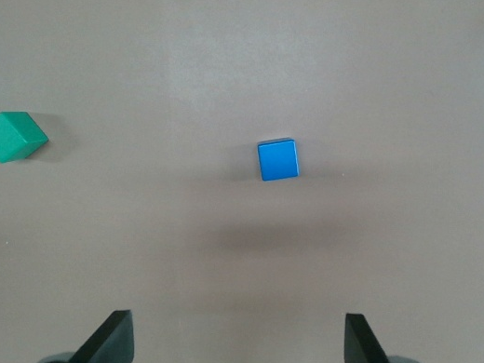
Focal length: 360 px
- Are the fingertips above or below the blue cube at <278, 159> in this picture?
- below
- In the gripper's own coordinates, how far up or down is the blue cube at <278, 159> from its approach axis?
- 6.2 centimeters up
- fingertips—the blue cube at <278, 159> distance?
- 33.2 centimeters
